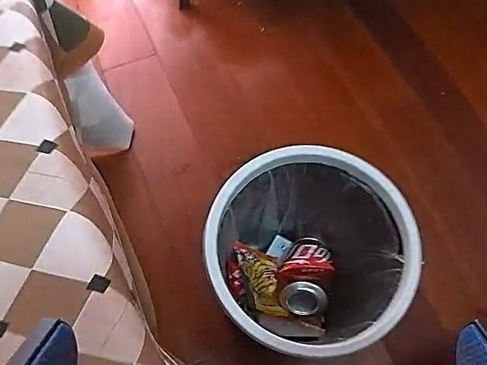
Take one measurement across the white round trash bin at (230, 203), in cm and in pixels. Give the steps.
Real span ≈ 24.5 cm
Opposite edges: (278, 148), (347, 354)
Span in pixels = √((347 − 278)² + (354 − 148)²) = 217 px
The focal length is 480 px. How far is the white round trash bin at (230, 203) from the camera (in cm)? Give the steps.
Depth = focal length × real span ÷ span in pixels = 480 × 24.5 ÷ 217 = 54.2 cm
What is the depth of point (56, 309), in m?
0.29
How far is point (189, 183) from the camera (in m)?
0.82
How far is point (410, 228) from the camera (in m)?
0.54
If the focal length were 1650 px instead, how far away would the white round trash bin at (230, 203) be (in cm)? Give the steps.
Depth = focal length × real span ÷ span in pixels = 1650 × 24.5 ÷ 217 = 186.3 cm
